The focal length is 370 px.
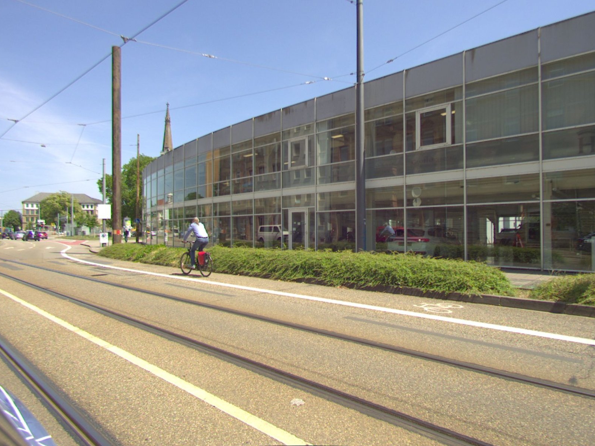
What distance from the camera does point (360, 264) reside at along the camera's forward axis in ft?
30.5

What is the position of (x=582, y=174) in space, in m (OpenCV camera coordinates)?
(8.37, -1.38, 10.66)

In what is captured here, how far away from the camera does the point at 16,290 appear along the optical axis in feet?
31.5

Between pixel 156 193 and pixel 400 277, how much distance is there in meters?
32.2

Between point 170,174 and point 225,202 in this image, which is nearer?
point 225,202

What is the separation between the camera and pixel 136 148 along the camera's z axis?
43.9m

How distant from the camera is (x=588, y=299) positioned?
6114 millimetres

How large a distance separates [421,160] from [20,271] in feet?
50.0

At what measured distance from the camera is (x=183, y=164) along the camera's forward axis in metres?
25.6

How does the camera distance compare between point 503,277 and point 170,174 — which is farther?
point 170,174

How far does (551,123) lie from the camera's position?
10.6m

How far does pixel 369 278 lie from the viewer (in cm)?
892

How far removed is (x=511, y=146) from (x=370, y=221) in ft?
20.3

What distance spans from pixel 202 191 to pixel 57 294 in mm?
17393

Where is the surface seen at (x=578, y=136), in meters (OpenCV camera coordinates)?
(7.82, -2.34, 10.10)

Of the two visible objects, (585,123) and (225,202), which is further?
(225,202)

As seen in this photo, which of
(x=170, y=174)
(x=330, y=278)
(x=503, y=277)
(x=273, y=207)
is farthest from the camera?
(x=170, y=174)

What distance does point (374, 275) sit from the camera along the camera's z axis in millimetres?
8850

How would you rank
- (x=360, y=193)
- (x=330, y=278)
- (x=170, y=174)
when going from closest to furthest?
(x=330, y=278), (x=360, y=193), (x=170, y=174)

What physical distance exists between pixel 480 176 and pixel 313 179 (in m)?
7.10

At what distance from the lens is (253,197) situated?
1947 centimetres

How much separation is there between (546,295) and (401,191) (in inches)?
332

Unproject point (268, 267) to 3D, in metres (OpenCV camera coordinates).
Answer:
(-0.88, 1.33, 11.36)
